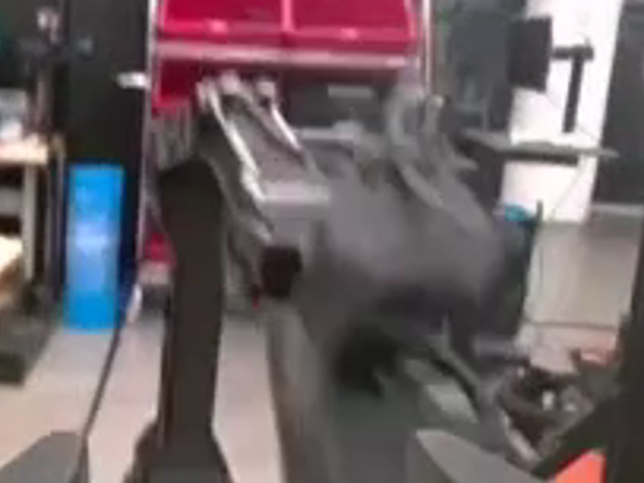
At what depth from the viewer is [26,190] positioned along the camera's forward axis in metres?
4.784

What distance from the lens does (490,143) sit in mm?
4712

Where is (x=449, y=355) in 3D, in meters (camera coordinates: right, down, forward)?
(0.048, 0.045, 0.411)

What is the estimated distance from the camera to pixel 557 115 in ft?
16.235

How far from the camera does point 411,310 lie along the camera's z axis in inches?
15.86

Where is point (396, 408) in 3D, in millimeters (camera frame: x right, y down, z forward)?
(28, 66, 409)

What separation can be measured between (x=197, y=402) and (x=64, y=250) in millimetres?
4278

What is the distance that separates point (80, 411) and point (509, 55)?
255.1 cm

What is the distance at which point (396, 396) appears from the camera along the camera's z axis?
41.2 centimetres

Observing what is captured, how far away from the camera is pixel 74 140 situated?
5.061m

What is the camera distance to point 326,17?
507.4 centimetres

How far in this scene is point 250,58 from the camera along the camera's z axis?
16.483 feet

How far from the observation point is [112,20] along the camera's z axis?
5034 mm

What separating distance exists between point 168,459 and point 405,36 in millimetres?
4526

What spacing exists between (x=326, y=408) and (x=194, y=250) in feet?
1.105

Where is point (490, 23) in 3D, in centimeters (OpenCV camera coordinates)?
(75.1, -99.8, 497.8)
